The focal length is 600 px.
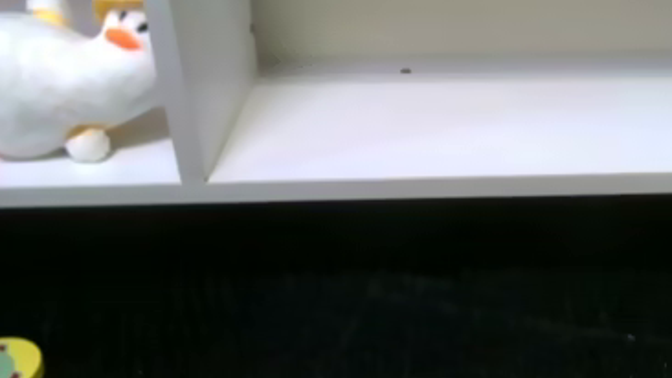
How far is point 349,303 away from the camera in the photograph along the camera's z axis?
1.155 feet

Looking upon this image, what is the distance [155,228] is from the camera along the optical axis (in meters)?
0.440

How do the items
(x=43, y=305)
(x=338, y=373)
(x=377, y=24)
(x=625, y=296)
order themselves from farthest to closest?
(x=377, y=24), (x=43, y=305), (x=625, y=296), (x=338, y=373)

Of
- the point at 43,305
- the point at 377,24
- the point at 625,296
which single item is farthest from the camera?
the point at 377,24

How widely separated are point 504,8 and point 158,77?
0.263 meters

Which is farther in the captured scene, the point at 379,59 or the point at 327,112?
the point at 379,59

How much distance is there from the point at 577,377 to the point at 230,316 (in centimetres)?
19.4

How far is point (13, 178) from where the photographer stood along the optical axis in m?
0.329

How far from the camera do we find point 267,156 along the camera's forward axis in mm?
337

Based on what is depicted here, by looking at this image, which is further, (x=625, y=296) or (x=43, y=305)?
(x=43, y=305)

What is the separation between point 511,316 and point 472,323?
23 mm

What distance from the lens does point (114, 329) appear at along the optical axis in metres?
0.349

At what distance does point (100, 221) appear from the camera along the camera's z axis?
0.453 meters

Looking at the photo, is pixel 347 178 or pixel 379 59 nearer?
pixel 347 178

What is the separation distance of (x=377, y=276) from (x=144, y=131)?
0.539 feet

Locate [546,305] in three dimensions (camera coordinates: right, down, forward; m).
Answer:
(0.122, 0.068, 0.337)

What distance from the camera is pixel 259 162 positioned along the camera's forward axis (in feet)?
1.094

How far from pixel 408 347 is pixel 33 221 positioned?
303 mm

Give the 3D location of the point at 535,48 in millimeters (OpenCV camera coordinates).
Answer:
(152, -107, 457)

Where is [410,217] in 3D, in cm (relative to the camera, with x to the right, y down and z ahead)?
(5.4, 2.1, 42.8)

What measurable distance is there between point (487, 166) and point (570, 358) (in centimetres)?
11.0

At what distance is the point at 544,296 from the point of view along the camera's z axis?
343 millimetres

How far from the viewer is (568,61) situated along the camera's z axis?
0.450m
